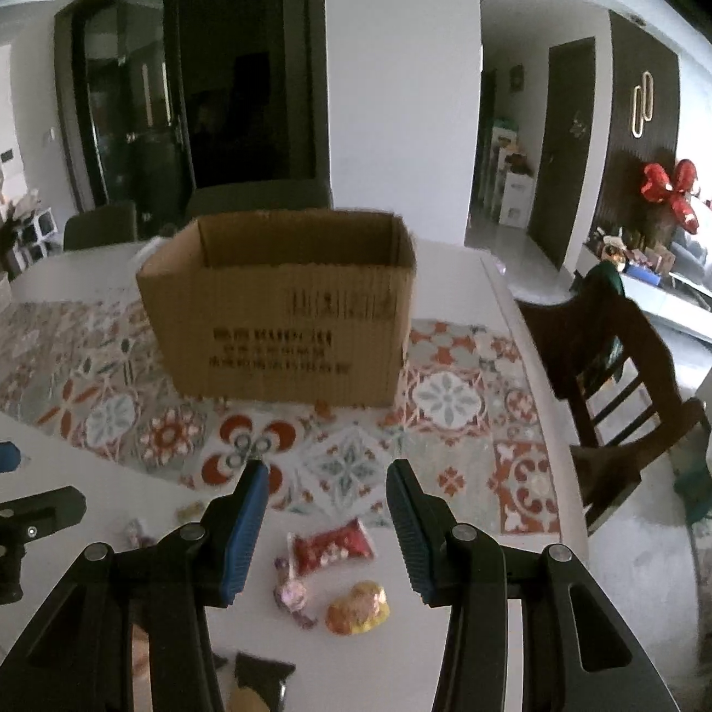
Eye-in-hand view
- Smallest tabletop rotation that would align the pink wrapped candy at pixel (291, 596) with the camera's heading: 23 degrees
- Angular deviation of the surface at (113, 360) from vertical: 90 degrees
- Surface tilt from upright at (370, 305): 0 degrees
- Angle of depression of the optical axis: 41 degrees
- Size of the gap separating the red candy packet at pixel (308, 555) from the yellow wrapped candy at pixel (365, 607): 1.9 centimetres
